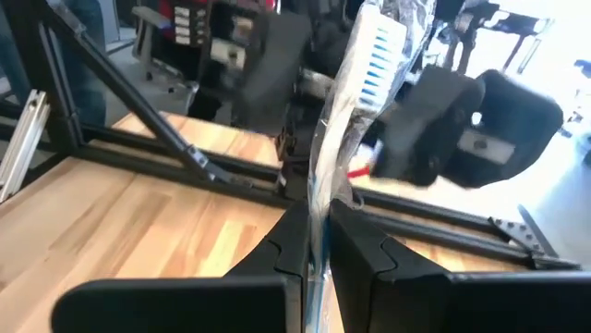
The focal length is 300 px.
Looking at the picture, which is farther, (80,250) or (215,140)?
(215,140)

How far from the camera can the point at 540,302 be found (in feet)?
0.115

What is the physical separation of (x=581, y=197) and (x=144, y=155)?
9.198ft

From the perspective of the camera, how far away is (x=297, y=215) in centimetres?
8.9

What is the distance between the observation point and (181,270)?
34.6cm

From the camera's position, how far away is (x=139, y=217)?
0.395m

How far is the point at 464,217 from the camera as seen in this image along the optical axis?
1.539ft

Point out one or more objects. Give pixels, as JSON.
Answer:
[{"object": "wrapped toothbrush", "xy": [355, 102]}]

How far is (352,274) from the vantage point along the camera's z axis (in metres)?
0.074

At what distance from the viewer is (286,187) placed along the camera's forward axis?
0.432 metres

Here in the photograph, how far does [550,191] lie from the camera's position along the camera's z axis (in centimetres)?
209.9

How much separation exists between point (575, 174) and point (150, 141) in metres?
3.131

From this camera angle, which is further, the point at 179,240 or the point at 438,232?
the point at 438,232

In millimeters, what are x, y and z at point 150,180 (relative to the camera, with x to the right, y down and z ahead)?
(-218, 26, 451)

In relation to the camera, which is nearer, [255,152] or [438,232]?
[438,232]

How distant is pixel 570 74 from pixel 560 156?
4.098 ft

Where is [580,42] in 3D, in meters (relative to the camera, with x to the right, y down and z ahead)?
(2.975, -1.258, 3.088)

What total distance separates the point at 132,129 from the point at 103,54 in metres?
0.172
